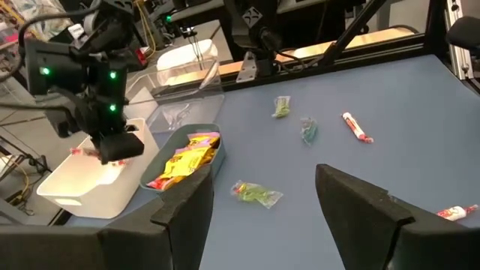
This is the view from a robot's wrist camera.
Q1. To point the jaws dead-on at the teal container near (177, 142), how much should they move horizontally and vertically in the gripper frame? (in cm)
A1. 13.5 cm to the left, then 11.3 cm down.

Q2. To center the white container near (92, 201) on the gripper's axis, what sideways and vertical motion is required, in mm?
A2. 257 mm to the left, then 179 mm down.

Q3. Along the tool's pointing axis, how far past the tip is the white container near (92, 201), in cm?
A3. 23.9 cm.

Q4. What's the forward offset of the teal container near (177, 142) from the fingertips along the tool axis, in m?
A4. 0.339 m.

